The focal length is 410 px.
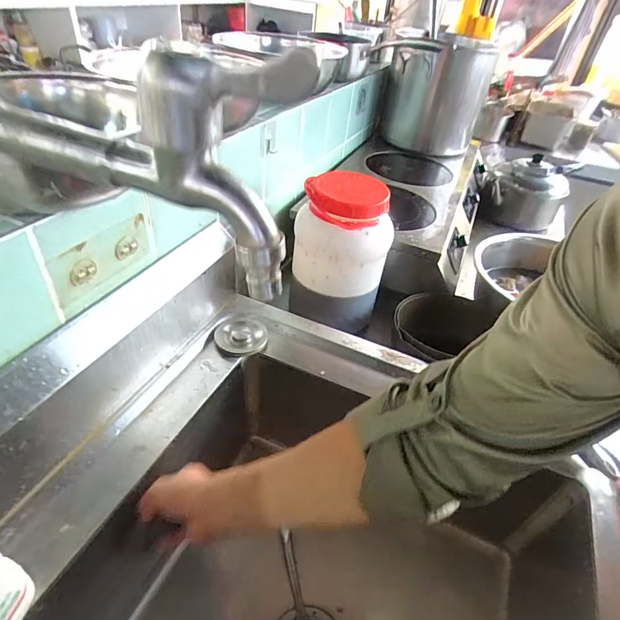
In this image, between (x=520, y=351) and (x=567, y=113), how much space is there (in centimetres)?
156.7

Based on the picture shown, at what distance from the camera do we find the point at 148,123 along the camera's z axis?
14.3 centimetres

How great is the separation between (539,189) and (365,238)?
0.713 metres

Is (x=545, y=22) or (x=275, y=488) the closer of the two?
(x=275, y=488)

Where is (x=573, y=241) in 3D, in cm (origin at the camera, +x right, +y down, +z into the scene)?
(16.6, -4.3, 25.8)

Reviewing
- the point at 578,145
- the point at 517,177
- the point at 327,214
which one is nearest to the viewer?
the point at 327,214

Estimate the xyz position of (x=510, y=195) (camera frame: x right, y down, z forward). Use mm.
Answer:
(562, -321, 1146)

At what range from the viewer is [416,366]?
63.6 centimetres

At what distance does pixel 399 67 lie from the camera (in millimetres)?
1028

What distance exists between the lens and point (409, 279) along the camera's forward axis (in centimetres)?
82.3

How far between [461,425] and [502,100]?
164.6 centimetres

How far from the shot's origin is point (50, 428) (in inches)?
17.60

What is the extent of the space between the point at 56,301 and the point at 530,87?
5.902ft

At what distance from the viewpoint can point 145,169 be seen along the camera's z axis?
6.55 inches

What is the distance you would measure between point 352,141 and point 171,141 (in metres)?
1.090

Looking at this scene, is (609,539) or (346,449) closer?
(346,449)

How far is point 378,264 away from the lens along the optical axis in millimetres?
692

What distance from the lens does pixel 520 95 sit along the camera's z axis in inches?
62.12

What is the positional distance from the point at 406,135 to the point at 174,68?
121.1 centimetres

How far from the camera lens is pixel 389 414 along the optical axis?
1.146ft

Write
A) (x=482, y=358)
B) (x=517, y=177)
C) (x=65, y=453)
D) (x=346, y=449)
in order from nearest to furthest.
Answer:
(x=482, y=358)
(x=346, y=449)
(x=65, y=453)
(x=517, y=177)

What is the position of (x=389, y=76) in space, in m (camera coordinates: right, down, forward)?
(0.198, -0.580, 1.018)

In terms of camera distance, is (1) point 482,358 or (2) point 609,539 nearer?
(1) point 482,358
